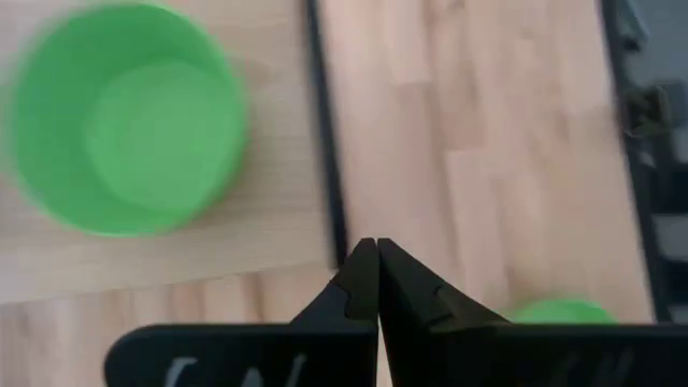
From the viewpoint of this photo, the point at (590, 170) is 37.8 centimetres away.
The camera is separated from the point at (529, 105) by 38.1 centimetres.
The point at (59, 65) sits 18.1 centimetres from the camera.
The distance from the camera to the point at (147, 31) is 18.4 centimetres.
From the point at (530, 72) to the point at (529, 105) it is 3.8 centimetres.
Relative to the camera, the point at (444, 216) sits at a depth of 37.0 centimetres.
